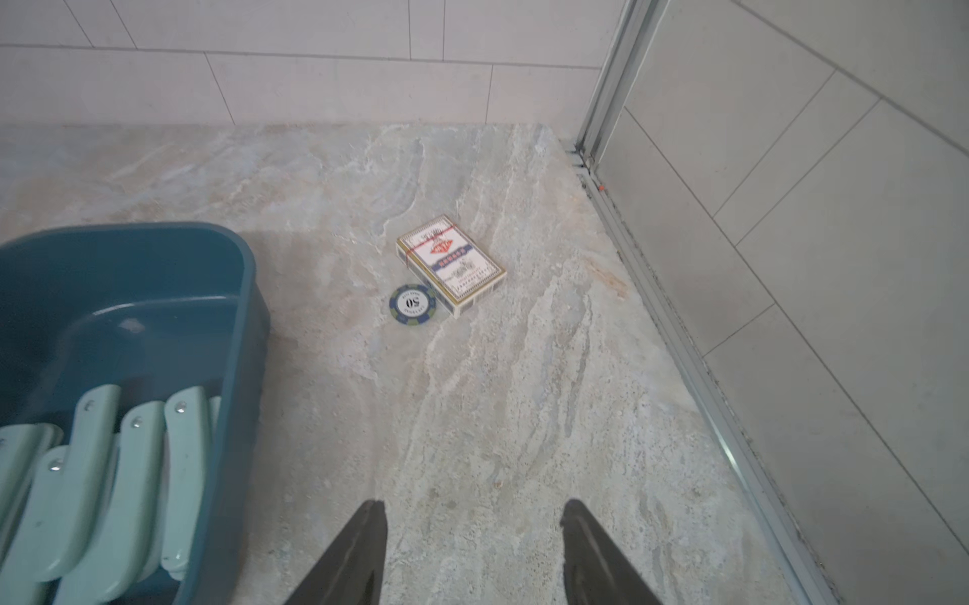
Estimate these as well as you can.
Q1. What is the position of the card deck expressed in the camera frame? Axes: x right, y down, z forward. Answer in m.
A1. (-0.018, -0.045, 0.304)

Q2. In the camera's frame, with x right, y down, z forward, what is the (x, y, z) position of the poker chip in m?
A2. (-0.051, -0.011, 0.296)

